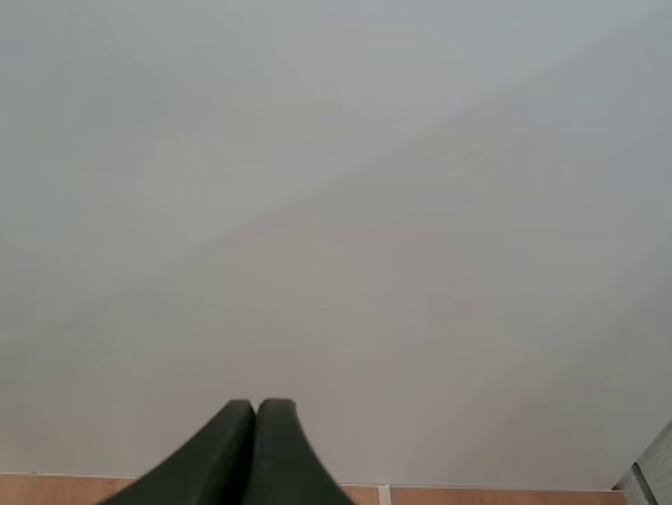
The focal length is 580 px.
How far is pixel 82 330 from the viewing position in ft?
1.398

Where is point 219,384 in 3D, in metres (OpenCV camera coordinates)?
(-0.097, 0.110, 0.474)

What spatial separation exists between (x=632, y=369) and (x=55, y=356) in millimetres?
478

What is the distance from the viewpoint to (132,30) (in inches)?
11.40

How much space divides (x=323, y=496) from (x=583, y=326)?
0.426 meters

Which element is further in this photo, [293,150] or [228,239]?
[228,239]

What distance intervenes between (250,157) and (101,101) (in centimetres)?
8.7

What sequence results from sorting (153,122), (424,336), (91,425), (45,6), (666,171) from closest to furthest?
(45,6) < (153,122) < (666,171) < (424,336) < (91,425)

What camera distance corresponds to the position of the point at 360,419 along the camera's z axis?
0.516 m

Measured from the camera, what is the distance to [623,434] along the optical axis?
556mm

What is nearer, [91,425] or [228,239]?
[228,239]

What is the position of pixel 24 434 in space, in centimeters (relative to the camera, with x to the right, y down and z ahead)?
(-28.3, 16.6, 50.8)

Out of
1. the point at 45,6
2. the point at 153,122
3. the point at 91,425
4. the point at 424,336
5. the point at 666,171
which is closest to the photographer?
the point at 45,6

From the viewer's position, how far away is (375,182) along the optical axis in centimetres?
35.7

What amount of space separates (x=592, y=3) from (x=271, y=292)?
0.262m

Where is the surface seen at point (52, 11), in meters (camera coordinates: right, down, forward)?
(-0.140, -0.119, 0.281)

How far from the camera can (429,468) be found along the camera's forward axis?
57.5cm

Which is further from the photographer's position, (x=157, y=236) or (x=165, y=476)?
(x=157, y=236)

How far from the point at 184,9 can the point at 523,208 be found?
0.235 metres

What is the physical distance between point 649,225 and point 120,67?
348mm

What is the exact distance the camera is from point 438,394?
0.497m

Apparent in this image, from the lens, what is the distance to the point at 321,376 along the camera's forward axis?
474 millimetres

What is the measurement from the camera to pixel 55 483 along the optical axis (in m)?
0.546
